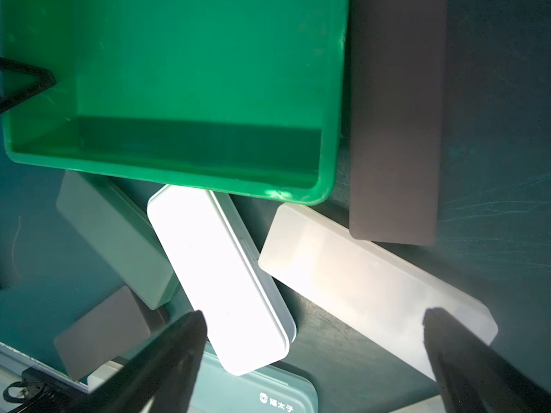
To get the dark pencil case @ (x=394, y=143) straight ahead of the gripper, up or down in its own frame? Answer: up
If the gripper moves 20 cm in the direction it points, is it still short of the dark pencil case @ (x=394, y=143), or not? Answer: no
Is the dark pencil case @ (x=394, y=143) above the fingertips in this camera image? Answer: yes
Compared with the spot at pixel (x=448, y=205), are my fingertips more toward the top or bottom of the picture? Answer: bottom
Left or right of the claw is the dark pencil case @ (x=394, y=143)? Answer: right
